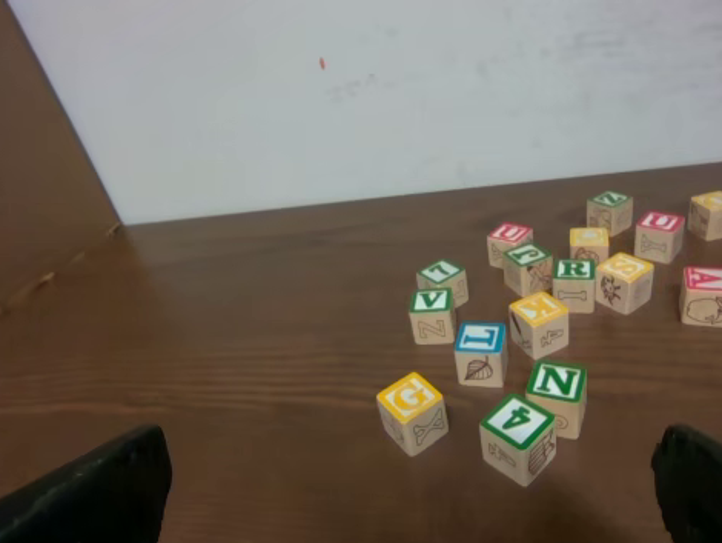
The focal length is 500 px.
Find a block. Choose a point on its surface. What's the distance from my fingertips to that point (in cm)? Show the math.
Where the fingertips would meet: at (402, 454), depth ≈ 9.5 cm
Block: at (518, 440), depth ≈ 25.5 cm
Forward = object depth - fingertip depth = 25.5 - 9.5 = 16.0 cm
Right of the fingertips ≈ 5.8 cm
Down from the fingertips ≈ 5.0 cm
Straight-line distance = √(forward² + right² + down²) = √(16.0² + 5.8² + 5.0²) = 17.7 cm
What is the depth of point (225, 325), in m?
0.45
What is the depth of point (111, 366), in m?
0.42
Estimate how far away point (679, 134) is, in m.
0.55
